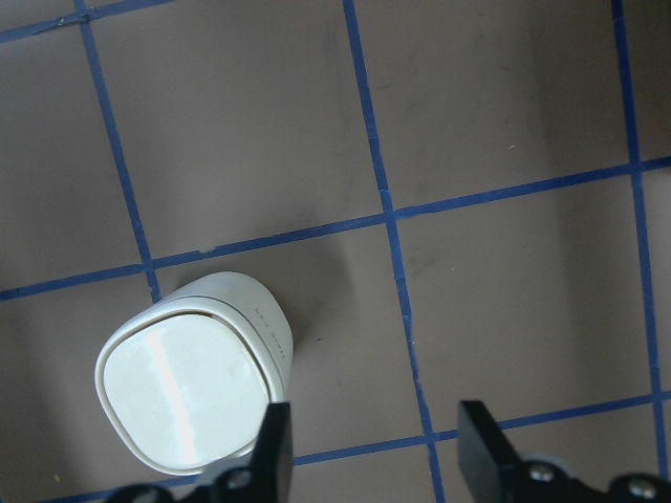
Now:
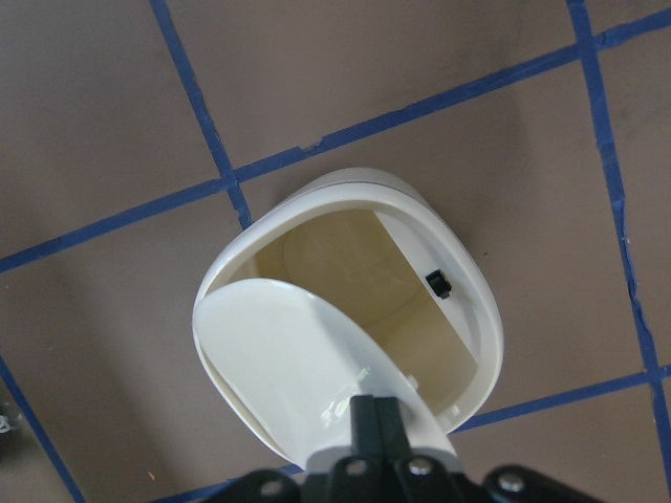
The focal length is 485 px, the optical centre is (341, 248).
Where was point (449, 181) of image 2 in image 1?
[297, 287]
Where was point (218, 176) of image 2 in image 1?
[140, 262]
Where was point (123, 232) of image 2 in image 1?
[66, 291]
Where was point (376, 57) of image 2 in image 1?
[256, 202]
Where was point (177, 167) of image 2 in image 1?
[112, 252]
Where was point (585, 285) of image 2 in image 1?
[384, 369]
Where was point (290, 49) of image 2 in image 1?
[200, 189]
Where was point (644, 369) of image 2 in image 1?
[423, 433]
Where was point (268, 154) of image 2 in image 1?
[177, 253]
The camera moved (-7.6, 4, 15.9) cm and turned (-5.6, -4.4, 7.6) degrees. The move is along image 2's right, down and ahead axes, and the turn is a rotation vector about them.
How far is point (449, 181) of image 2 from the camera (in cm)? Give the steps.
In image 1: (297, 287)
Lens distortion: small
With the camera's turn undone = (297, 287) rotated by (5.6, 4.4, -7.6) degrees = (337, 243)
Parallax in x = 337 - 449 = -112 px
Pixels from centre = 337 - 341 = -4 px
Depth = (focal length * move right - pixels from centre * move ahead) / parallax = (485 * (-7.6) - (-4) * 15.9) / (-112) = (-3686 - (-63.6)) / (-112) = -3622.4 / (-112) = 32.3 cm
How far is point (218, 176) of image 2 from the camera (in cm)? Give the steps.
In image 1: (140, 262)
Lens distortion: small
With the camera's turn undone = (140, 262) rotated by (5.6, 4.4, -7.6) degrees = (183, 238)
Parallax in y = 238 - 176 = 62 px
Pixels from centre = 238 - 248 = -10 px
Depth = (focal length * move down - pixels from centre * move ahead) / parallax = (485 * 4 - (-10) * 15.9) / 62 = (1940 - (-159)) / 62 = 2099 / 62 = 33.9 cm
